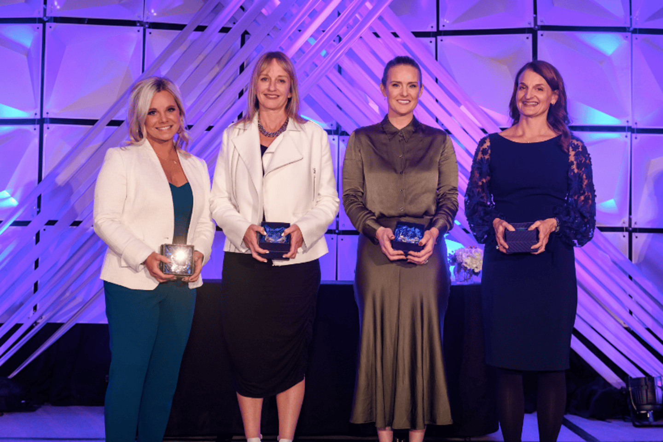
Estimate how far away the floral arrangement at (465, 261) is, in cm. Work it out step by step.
Opposite edges: (465, 247), (465, 281)
True size ≈ 20.9 cm
Size in pixels = 281 - 247 = 34 px
Focal length ≈ 530 px
Distance = focal length · true size / size in pixels = 530 · 20.9 / 34 = 325.8 cm
